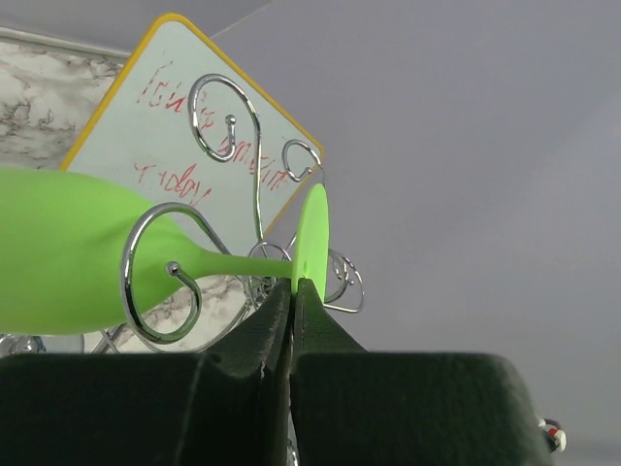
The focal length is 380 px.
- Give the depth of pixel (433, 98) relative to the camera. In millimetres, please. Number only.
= 638
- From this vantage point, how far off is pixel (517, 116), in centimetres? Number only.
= 60.5
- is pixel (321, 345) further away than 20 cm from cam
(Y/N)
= N.
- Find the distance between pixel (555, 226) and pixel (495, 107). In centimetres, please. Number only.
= 22.3
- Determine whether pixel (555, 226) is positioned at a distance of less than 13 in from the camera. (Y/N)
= N.
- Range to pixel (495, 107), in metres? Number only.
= 0.611
